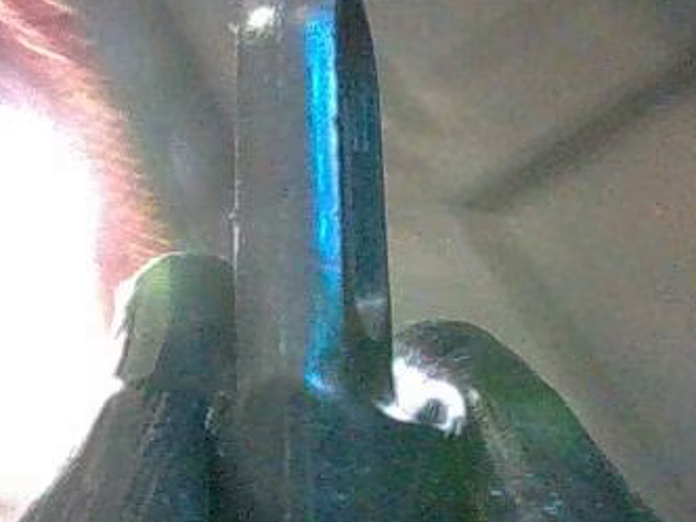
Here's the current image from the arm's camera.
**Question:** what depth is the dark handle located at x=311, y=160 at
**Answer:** 73 millimetres

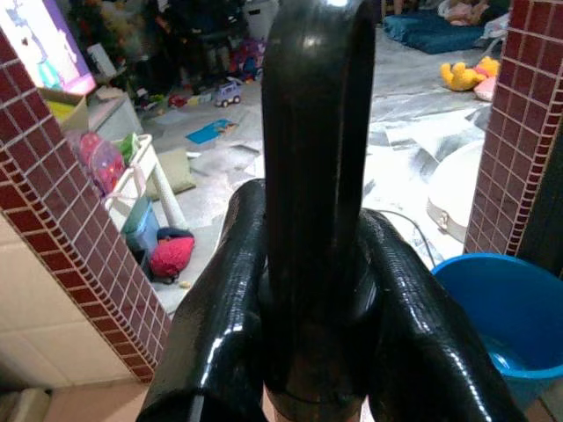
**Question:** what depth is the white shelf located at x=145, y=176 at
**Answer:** 1173 millimetres

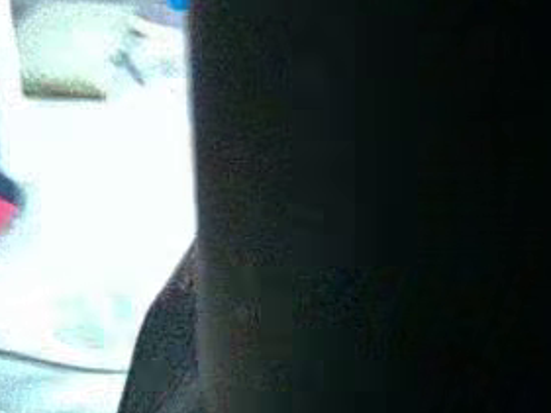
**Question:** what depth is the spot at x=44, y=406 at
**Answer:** 1106 millimetres

